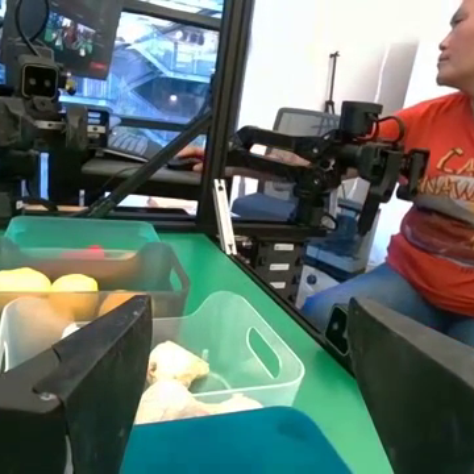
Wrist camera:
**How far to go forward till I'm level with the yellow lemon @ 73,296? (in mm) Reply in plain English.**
Along the gripper's pointing direction, the yellow lemon @ 73,296 lies ahead of the fingertips by 211 mm.

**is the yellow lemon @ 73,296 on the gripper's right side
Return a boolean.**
false

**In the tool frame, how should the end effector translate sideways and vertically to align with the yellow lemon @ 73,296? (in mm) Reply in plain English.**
The in-plane displacement from the gripper axis to the yellow lemon @ 73,296 amounts to 124 mm left and 104 mm down.

